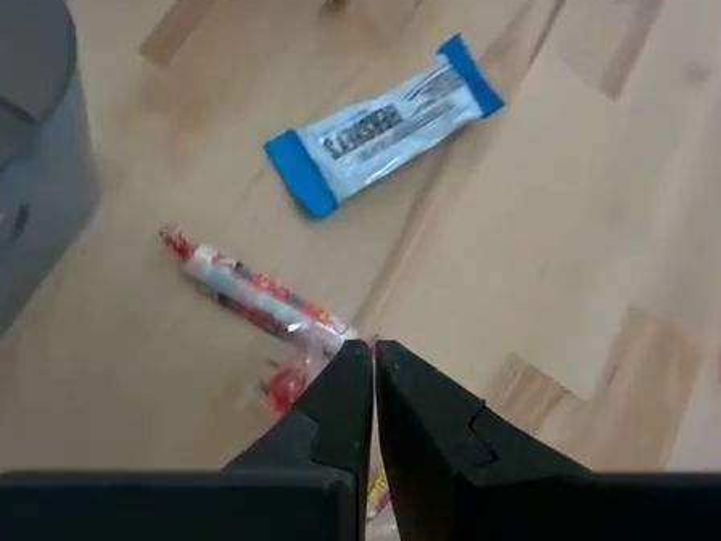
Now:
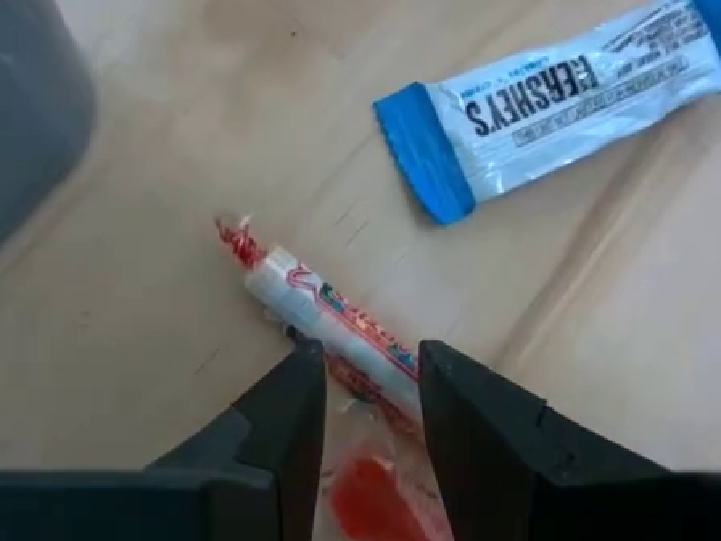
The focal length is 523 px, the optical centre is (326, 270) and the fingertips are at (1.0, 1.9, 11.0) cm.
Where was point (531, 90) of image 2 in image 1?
[363, 128]
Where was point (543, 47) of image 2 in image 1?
[368, 100]
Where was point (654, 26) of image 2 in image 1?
[431, 82]
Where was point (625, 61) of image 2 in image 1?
[417, 105]
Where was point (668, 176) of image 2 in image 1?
[460, 173]
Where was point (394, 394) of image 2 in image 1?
[293, 325]
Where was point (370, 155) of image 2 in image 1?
[266, 178]
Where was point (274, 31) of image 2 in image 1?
[190, 102]
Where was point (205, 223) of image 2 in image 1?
[153, 234]
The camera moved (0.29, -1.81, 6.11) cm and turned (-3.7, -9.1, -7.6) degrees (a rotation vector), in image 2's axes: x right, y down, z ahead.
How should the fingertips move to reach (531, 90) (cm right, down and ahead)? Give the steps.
Match in image 1: (363, 128)
Lens distortion: small
With the camera's turn undone = (363, 128) rotated by (3.7, 9.1, 7.6) degrees = (471, 99)
Shift in x = 471 - 531 = -60 px
Pixels from centre = 471 - 326 = 145 px
Depth = (focal length * move right - pixels from centre * move ahead) / shift = (523 * 0.29 - 145 * 6.11) / (-60) = (151.67 - 885.95) / (-60) = -734.28 / (-60) = 12.2 cm
Right of the camera = (x - centre x) * depth / focal length = (531 - 326) * 12.2 / 523 = 4.8 cm
Down from the camera = (y - centre y) * depth / focal length = (90 - 270) * 12.2 / 523 = -4.2 cm
Offset = (right, down, depth) - fingertips = (4.8, -4.2, 12.2) - (1.0, 1.9, 11.0) = (3.8, -6.1, 1.2) cm
Between the fingers? no
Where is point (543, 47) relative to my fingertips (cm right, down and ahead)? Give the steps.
Match in image 1: (368, 100)
Lens distortion: small
With the camera's turn undone = (368, 100) rotated by (3.7, 9.1, 7.6) degrees = (481, 69)
Shift in x = 481 - 543 = -62 px
Pixels from centre = 481 - 326 = 155 px
Depth = (focal length * move right - pixels from centre * move ahead) / shift = (523 * 0.29 - 155 * 6.11) / (-62) = (151.67 - 947.05) / (-62) = -795.38 / (-62) = 12.8 cm
Right of the camera = (x - centre x) * depth / focal length = (543 - 326) * 12.8 / 523 = 5.3 cm
Down from the camera = (y - centre y) * depth / focal length = (47 - 270) * 12.8 / 523 = -5.5 cm
Offset = (right, down, depth) - fingertips = (5.3, -5.5, 12.8) - (1.0, 1.9, 11.0) = (4.3, -7.4, 1.8) cm
Between the fingers? no
